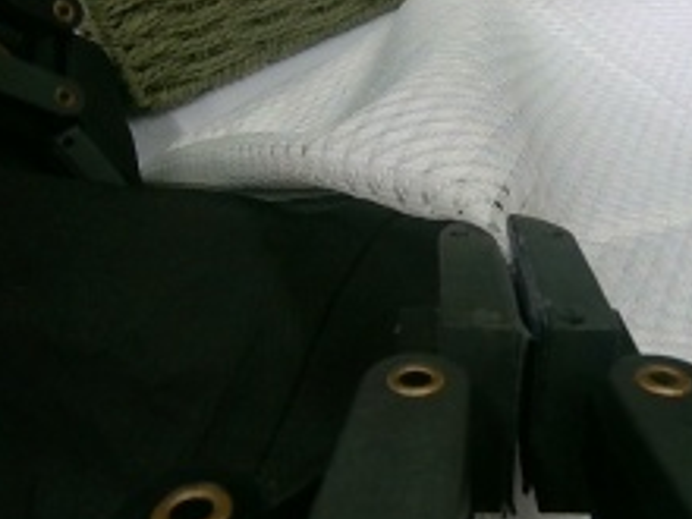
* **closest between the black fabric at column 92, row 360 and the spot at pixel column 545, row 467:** the spot at pixel column 545, row 467
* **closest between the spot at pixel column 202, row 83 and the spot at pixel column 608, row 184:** the spot at pixel column 608, row 184
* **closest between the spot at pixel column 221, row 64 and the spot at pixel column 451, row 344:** the spot at pixel column 451, row 344
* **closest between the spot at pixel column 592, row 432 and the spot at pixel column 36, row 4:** the spot at pixel column 592, row 432
